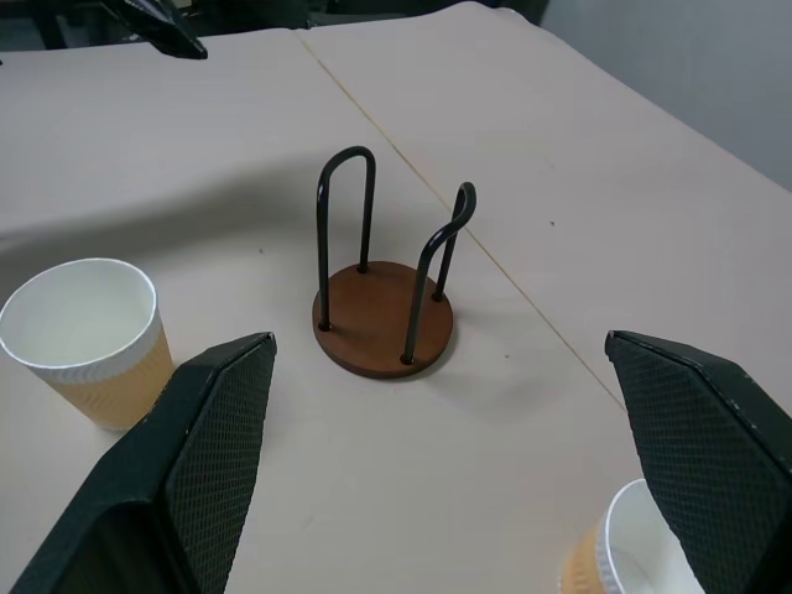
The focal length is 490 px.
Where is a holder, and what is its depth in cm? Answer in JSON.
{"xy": [378, 334], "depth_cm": 35.2}
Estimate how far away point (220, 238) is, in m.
0.41
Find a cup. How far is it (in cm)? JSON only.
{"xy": [81, 324], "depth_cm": 28.9}
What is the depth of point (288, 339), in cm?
34.8
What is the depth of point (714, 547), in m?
0.07
